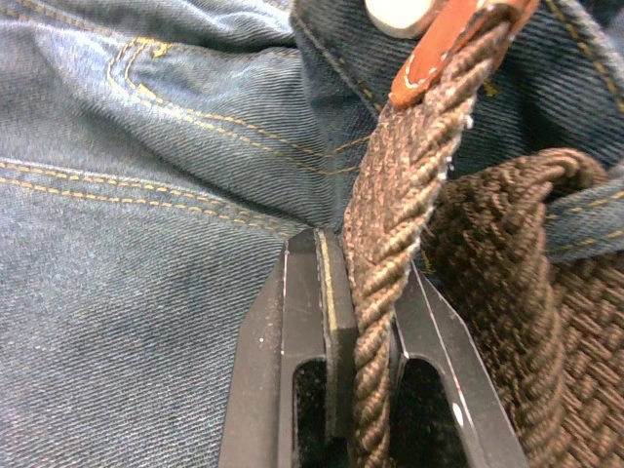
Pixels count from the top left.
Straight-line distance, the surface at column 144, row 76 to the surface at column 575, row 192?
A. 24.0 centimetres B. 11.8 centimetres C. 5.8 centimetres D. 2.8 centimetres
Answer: B
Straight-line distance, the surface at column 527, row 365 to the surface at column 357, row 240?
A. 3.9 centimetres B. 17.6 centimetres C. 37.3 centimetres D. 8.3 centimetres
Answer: A
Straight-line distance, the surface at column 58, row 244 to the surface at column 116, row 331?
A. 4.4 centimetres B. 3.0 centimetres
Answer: B
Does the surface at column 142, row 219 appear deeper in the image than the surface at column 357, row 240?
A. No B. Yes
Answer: B
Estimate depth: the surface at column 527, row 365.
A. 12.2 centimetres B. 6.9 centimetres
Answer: B
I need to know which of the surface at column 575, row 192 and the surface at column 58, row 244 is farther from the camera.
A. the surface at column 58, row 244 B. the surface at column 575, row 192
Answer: A
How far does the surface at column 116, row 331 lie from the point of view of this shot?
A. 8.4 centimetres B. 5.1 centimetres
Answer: A
